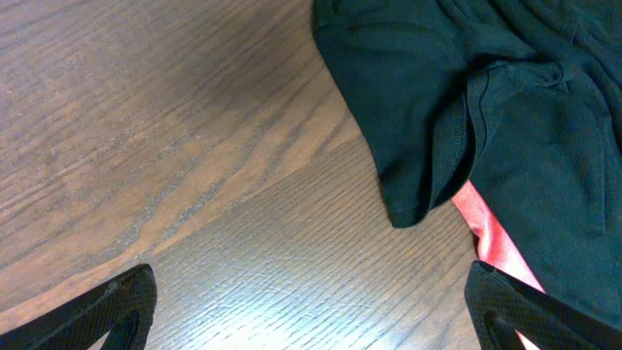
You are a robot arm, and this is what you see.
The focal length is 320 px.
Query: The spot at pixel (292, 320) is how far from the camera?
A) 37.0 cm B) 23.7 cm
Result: B
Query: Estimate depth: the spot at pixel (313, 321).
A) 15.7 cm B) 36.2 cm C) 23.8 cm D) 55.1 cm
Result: C
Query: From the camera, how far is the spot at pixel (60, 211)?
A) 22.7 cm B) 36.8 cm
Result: A
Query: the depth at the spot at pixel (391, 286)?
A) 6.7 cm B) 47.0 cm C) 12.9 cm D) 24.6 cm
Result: D
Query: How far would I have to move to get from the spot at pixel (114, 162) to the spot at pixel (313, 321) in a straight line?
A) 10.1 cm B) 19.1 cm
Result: B
